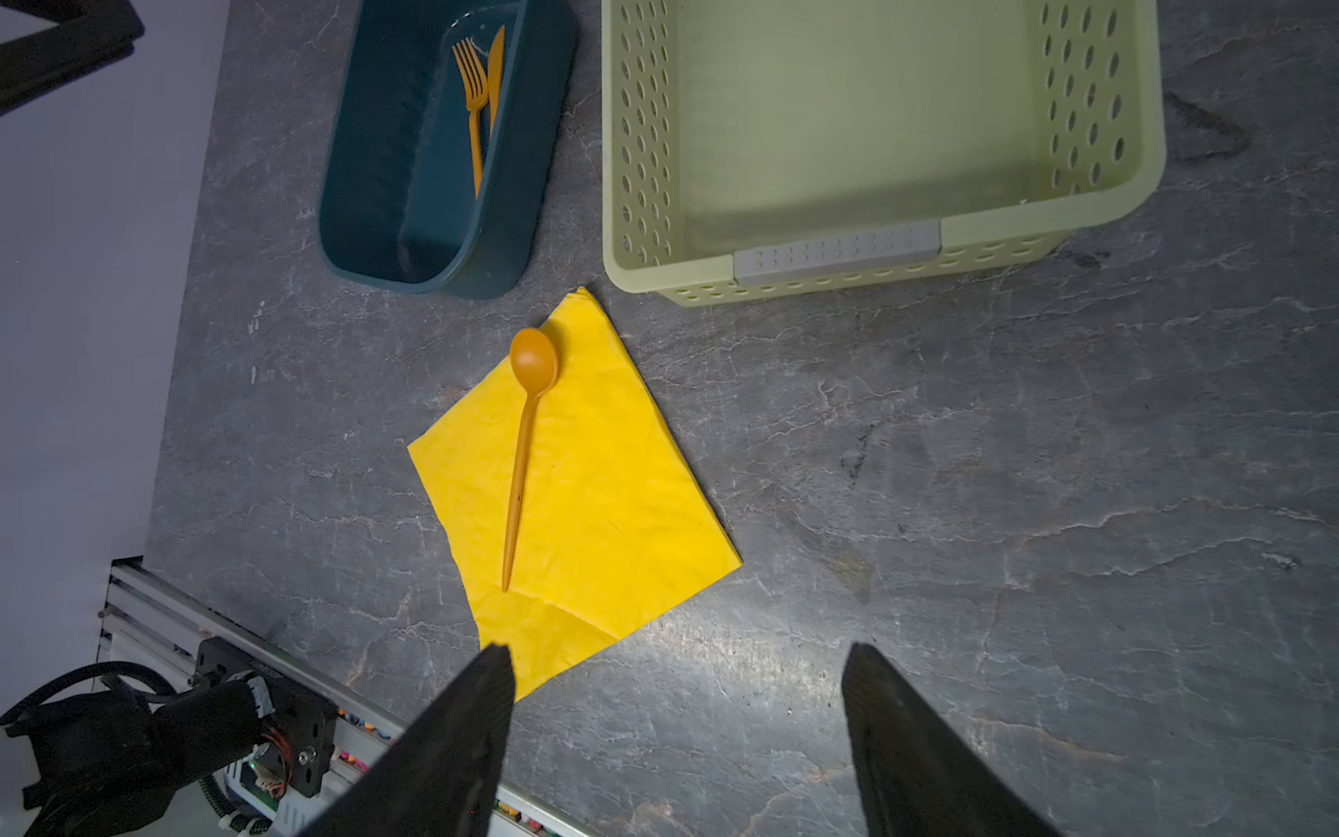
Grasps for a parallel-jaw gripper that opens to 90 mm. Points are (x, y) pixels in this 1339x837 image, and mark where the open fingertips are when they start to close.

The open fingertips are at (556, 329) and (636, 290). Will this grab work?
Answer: No

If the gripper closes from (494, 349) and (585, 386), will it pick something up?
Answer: No

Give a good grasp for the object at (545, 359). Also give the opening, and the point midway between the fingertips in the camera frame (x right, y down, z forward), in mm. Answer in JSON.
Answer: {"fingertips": [[498, 374], [579, 338]], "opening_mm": 73, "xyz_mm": [-98, -31, 332]}

